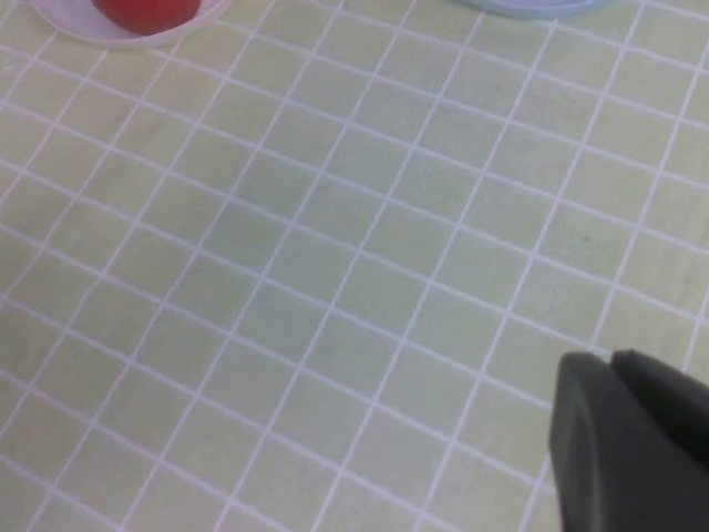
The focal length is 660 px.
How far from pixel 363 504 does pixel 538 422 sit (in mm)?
101

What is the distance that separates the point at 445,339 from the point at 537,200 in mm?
104

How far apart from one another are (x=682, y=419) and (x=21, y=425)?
14.45 inches

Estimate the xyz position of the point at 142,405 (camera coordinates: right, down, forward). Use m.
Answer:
(-0.113, 0.073, 0.373)

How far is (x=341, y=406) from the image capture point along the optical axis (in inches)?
14.29

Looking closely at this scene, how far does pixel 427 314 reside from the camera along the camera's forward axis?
0.38 metres

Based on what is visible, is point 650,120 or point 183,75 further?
point 183,75

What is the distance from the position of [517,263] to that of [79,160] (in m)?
0.29

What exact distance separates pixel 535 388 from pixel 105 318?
9.87 inches

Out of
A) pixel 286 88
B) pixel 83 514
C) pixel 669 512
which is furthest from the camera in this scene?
pixel 286 88

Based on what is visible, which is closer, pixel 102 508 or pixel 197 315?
pixel 102 508

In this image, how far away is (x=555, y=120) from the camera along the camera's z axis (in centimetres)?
42.0

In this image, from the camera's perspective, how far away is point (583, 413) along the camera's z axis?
9.5cm

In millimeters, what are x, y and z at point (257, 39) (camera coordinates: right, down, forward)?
(-61, -163, 467)

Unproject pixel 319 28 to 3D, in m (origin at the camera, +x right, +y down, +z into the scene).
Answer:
(-0.018, -0.172, 0.469)

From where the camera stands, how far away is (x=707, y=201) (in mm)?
390

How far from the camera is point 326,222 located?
1.345 feet

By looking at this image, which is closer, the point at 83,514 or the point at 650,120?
the point at 83,514

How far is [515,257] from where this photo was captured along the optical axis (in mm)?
388

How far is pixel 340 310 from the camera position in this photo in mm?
388

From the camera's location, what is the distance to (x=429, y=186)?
41.1cm

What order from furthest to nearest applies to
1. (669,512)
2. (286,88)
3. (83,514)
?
(286,88), (83,514), (669,512)

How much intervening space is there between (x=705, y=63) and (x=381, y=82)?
0.20m
